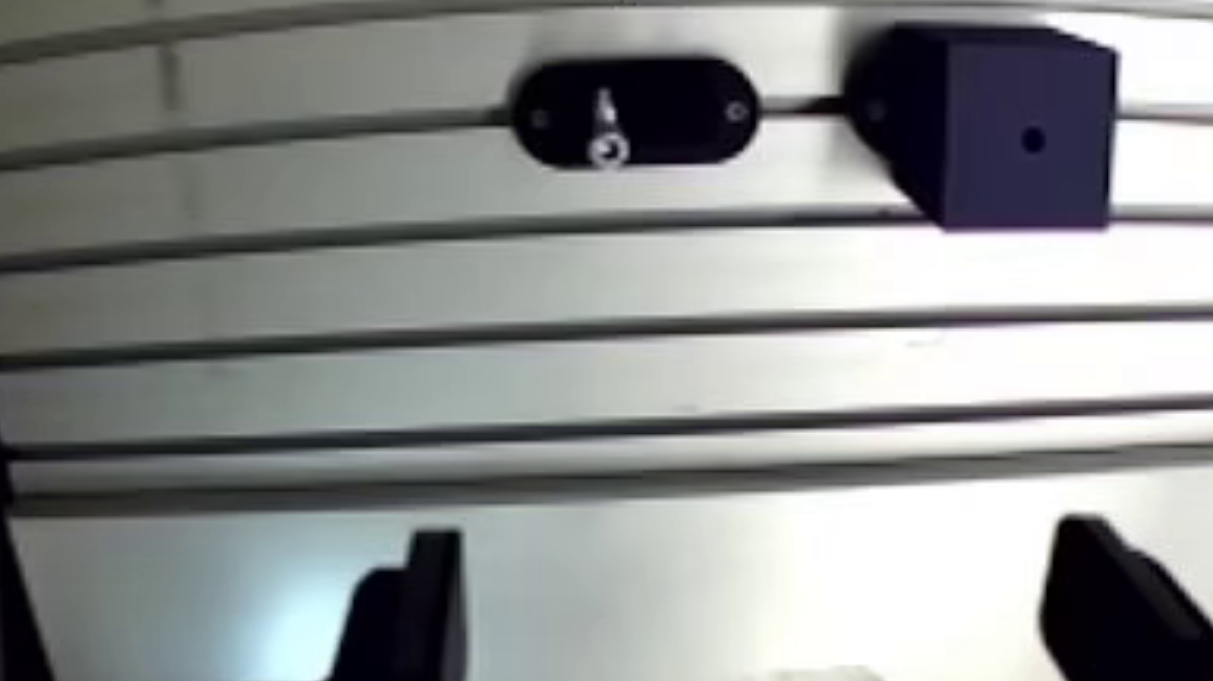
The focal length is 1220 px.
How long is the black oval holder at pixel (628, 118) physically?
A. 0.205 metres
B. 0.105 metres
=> B. 0.105 metres
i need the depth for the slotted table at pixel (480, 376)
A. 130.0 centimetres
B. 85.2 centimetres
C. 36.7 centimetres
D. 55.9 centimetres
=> D. 55.9 centimetres
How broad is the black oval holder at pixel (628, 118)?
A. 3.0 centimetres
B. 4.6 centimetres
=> B. 4.6 centimetres
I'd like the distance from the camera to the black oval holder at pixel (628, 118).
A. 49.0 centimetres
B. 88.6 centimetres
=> A. 49.0 centimetres
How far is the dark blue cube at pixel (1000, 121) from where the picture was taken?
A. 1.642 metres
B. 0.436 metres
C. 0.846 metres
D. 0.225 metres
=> B. 0.436 metres
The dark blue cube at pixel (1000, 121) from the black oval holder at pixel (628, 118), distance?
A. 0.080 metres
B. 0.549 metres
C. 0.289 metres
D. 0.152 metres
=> D. 0.152 metres
